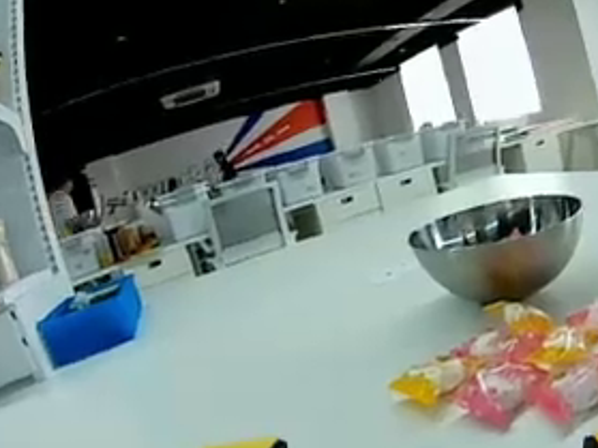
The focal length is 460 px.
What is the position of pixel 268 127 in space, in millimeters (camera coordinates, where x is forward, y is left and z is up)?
(6009, 437, 1277)

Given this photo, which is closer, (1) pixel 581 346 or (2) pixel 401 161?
(1) pixel 581 346

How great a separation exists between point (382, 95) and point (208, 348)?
5909 millimetres

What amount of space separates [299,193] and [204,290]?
5.401 ft

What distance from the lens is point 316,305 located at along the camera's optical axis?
67.1 centimetres

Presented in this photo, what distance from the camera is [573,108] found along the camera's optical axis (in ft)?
12.448

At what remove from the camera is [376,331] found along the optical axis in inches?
19.90

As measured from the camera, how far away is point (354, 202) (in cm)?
267.6

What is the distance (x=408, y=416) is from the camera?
317 millimetres

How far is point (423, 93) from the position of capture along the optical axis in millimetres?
5730

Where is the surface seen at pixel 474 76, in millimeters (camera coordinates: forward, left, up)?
(5296, -2187, 1942)

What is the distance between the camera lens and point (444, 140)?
2.797 metres

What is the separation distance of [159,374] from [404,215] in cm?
81.2

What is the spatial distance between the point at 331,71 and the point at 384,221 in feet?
16.682

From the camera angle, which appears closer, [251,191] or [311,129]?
[251,191]

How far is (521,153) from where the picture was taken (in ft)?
9.508

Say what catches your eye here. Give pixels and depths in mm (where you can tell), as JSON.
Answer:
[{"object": "white counter", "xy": [264, 350], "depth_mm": 558}, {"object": "marshmallows", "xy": [543, 363], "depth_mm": 279}, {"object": "bowl", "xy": [496, 243]}]
